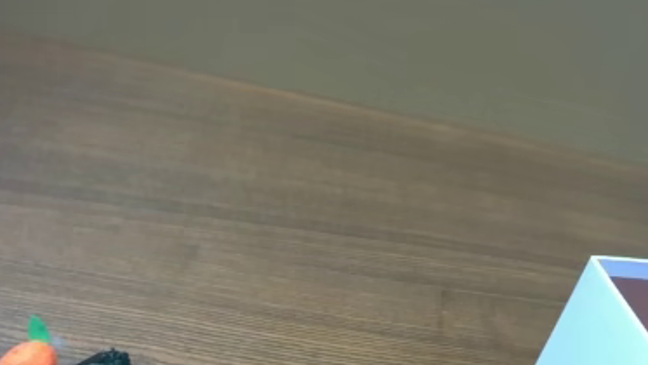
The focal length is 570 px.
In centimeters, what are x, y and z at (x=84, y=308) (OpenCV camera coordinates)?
(-12.8, 6.9, 32.9)

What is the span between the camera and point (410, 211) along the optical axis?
461 millimetres

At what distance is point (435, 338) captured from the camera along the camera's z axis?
13.49 inches

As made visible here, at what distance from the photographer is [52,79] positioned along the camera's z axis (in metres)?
0.557

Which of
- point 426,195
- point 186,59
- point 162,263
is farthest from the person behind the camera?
point 186,59

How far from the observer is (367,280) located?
38.0 centimetres

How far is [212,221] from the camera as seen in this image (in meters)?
0.411

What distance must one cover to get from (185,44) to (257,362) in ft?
1.321

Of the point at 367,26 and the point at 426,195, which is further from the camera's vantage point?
the point at 367,26

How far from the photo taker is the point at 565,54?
0.571m

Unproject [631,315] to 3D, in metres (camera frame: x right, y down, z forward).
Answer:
(0.145, 0.063, 0.248)

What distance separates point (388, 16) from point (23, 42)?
0.370 meters

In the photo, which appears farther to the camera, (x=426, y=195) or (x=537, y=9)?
(x=537, y=9)

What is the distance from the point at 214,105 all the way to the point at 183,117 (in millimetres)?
41

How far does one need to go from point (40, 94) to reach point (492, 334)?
1.416 feet

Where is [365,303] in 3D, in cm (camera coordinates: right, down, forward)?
(2.8, 7.7, 36.2)

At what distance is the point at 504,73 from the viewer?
1.938 ft

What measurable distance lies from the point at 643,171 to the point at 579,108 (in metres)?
0.110

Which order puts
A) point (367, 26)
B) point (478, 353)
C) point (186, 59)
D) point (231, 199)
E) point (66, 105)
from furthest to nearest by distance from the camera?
point (186, 59) > point (367, 26) > point (66, 105) > point (231, 199) > point (478, 353)

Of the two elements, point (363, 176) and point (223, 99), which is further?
point (223, 99)

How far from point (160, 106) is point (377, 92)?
8.74 inches

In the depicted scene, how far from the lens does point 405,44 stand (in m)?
0.587

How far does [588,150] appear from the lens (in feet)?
2.048
